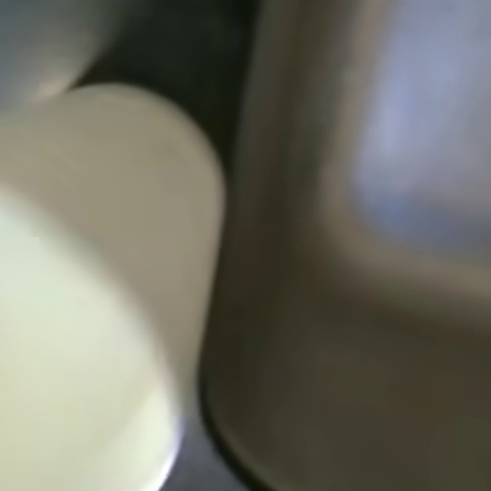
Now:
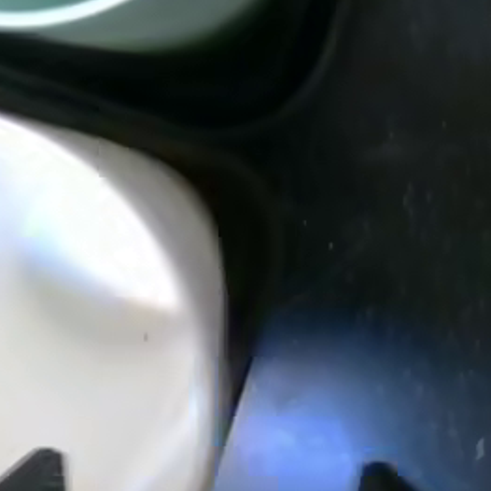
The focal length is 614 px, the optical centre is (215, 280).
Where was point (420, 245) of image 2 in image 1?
out of view
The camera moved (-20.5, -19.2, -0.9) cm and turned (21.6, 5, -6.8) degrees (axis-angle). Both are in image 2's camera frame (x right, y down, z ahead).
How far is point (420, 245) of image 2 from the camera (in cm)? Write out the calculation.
Match in image 1: out of view, so can't triangulate
Depth by eye ≈ 14.9 cm
